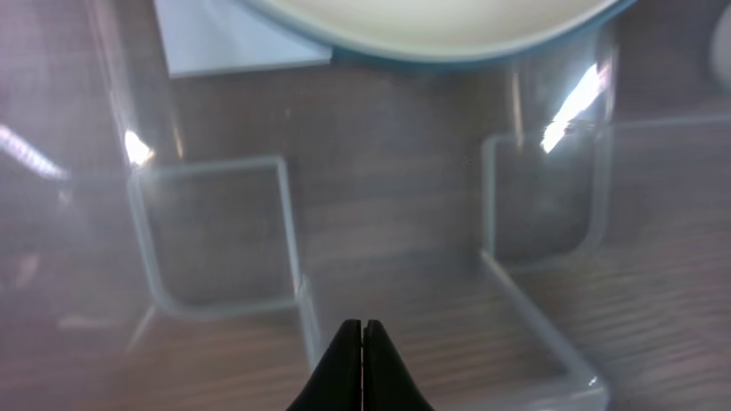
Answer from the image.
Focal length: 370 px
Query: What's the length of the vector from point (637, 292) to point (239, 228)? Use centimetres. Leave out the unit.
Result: 24.0
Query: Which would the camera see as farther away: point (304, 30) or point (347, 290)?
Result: point (347, 290)
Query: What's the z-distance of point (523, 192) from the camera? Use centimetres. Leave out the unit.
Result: 20.1
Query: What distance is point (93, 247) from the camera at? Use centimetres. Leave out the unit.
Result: 17.5
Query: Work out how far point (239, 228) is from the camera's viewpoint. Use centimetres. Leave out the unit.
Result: 18.3
